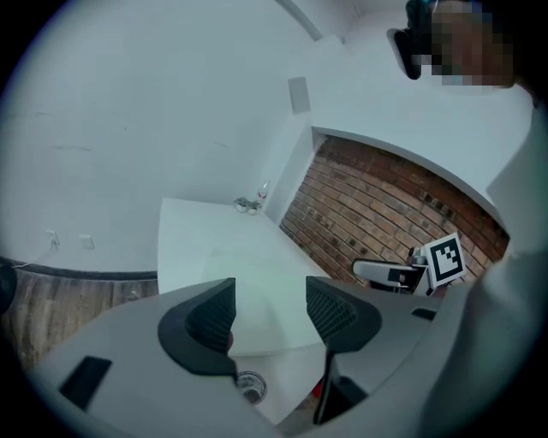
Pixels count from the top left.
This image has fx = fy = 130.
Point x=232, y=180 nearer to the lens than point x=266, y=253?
no
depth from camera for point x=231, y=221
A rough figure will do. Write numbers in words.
sixty centimetres
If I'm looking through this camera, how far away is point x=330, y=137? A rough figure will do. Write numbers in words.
seventy-eight centimetres
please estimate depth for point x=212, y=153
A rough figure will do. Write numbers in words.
sixty-one centimetres
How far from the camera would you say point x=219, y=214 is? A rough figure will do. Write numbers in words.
sixty-one centimetres
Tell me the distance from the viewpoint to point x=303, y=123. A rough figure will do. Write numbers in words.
seventy centimetres
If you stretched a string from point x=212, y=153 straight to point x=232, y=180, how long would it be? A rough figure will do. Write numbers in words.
twenty centimetres
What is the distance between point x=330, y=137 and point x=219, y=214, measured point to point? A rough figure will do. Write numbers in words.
eighty-seven centimetres
